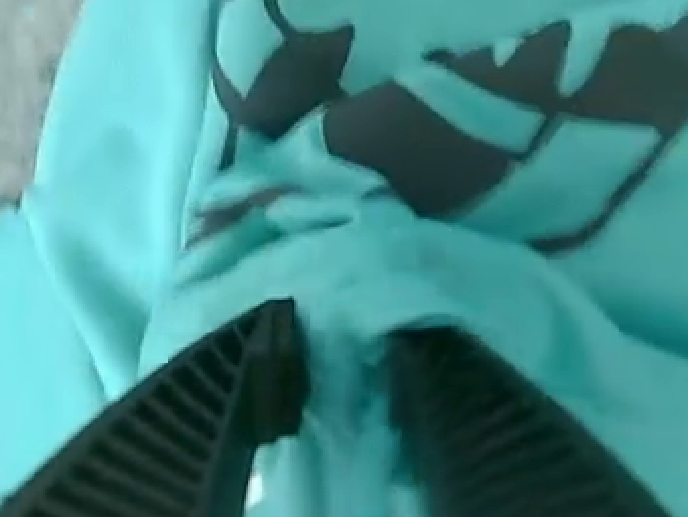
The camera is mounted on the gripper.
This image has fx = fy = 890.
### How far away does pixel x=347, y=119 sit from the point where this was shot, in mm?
About 156 mm from the camera.

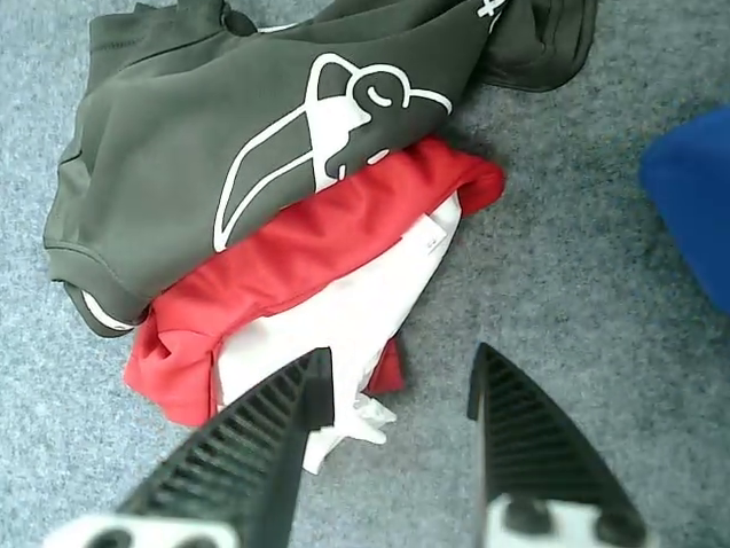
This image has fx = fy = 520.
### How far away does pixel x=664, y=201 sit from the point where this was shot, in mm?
About 241 mm from the camera.

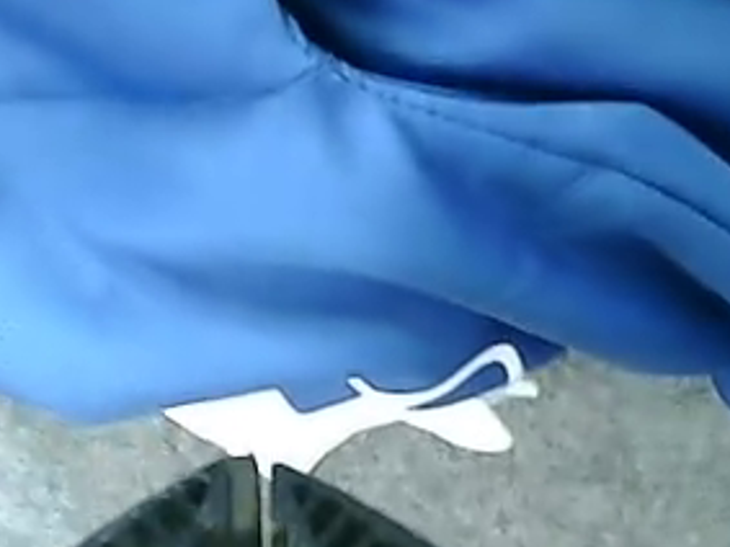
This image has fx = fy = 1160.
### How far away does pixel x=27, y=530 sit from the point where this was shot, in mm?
About 277 mm from the camera.

